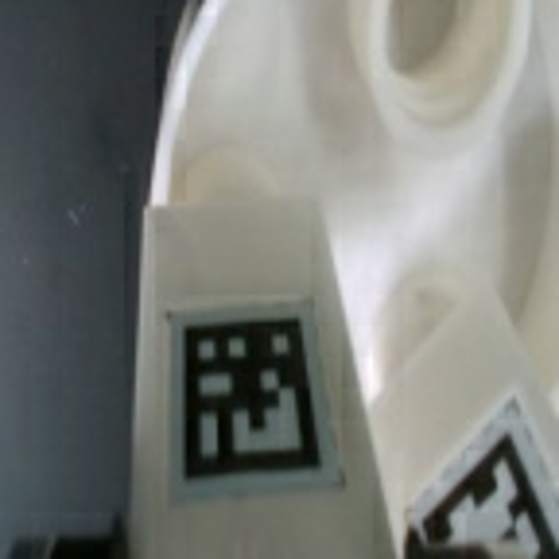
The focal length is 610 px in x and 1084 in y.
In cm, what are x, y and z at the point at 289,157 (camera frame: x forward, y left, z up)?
(15.4, -0.2, 1.7)

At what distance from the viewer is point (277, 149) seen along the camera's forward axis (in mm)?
153

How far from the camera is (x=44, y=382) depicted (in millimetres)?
171

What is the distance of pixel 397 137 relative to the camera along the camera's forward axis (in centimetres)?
14.9

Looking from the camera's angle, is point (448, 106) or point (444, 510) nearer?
point (444, 510)

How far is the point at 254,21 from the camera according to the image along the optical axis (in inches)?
5.67

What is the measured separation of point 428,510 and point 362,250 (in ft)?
0.146

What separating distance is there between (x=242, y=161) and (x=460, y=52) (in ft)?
0.180

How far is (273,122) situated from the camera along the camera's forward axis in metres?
0.152

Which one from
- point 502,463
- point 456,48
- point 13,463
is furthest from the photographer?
point 13,463

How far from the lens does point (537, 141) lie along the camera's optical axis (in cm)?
15.5

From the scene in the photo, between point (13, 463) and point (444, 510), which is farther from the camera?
point (13, 463)

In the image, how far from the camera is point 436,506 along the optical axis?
132 millimetres

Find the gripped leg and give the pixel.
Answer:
(254, 386)

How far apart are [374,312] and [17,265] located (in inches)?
3.80

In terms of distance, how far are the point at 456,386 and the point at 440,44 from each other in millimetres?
47

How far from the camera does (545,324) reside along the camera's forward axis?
160 millimetres

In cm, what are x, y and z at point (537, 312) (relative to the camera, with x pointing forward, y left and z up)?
(16.3, -6.5, -0.5)
